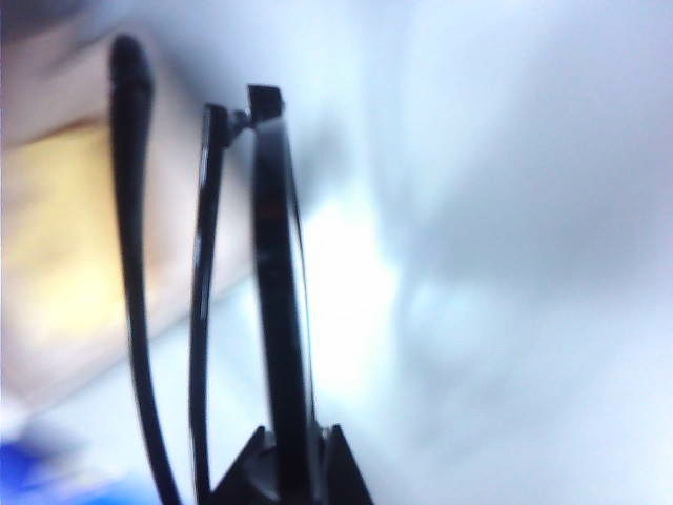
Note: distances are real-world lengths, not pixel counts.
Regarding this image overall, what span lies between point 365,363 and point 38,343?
0.439 feet

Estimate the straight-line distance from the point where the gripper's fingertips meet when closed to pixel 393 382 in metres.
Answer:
0.05

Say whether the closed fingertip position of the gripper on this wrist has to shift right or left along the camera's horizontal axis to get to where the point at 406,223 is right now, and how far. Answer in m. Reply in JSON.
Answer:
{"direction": "right", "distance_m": 0.025}

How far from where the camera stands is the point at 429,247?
4.80 inches

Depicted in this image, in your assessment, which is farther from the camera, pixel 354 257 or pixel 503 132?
pixel 354 257

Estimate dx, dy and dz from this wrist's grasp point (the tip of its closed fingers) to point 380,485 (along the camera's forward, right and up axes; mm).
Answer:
(65, 21, -41)

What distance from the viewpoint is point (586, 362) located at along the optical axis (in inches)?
4.73

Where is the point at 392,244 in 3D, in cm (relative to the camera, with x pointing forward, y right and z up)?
(12.5, 1.3, 0.2)

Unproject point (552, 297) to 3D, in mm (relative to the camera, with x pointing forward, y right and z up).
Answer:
(116, 51, -11)

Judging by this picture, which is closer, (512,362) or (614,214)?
(614,214)

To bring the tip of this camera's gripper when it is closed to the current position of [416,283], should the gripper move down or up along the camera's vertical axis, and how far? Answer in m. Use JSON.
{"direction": "up", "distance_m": 0.029}

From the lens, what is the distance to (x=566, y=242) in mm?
110

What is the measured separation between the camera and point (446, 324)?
0.424ft

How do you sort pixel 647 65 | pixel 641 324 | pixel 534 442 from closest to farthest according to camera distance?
pixel 647 65 < pixel 641 324 < pixel 534 442

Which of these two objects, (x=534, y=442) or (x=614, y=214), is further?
(x=534, y=442)

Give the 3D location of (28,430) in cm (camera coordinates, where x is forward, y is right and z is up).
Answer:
(22.8, -15.0, -8.6)

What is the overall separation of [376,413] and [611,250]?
0.08 m

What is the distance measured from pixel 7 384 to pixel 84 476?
0.06m

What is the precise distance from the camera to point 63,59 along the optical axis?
0.13 m

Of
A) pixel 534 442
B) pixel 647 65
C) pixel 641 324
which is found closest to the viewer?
pixel 647 65

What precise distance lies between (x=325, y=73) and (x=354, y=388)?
92 millimetres

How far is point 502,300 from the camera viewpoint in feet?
0.40

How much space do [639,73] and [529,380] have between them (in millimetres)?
77

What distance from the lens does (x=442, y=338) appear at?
131mm

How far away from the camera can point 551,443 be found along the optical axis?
5.24 inches

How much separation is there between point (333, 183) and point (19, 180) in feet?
0.36

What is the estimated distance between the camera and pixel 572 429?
12.9cm
